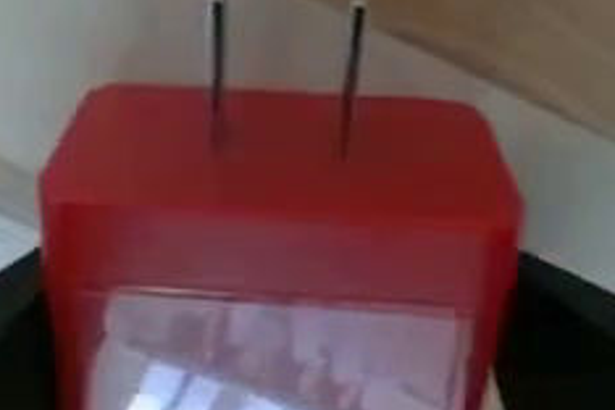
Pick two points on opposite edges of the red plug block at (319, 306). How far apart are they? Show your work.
True span ~ 4.5 cm
Opposite edges: (45, 290), (504, 317)
Span in pixels = sqrt((504 - 45)**2 + (317 - 290)**2) = 460 px
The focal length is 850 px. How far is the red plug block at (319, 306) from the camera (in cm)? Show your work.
Depth = focal length * true span / span in pixels = 850 * 4.5 / 460 = 8.3 cm
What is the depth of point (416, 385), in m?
0.085
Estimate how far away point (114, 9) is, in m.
0.095
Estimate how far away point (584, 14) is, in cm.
9.2
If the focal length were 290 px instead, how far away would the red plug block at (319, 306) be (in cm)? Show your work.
Depth = focal length * true span / span in pixels = 290 * 4.5 / 460 = 2.8 cm
